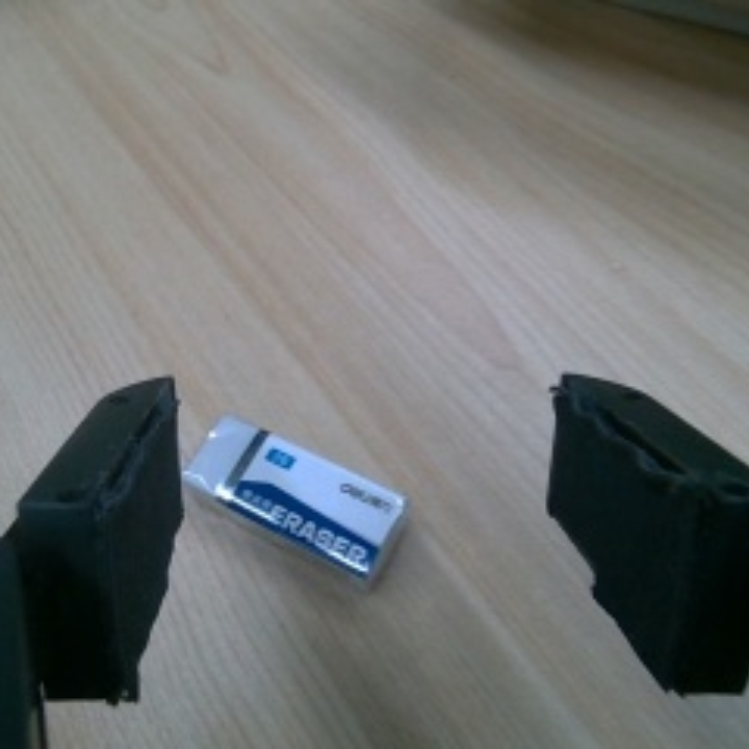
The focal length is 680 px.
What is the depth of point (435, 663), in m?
0.12
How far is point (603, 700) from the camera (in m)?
0.12
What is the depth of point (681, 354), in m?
0.15
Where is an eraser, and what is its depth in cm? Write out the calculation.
Pixel: (310, 504)
Edge pixels: (200, 447), (392, 543)
Size in pixels = sqrt((392 - 200)**2 + (543 - 447)**2) = 215 px
Actual size ~ 4.2 cm
Depth = focal length * actual size / size in pixels = 680 * 4.2 / 215 = 13.3 cm
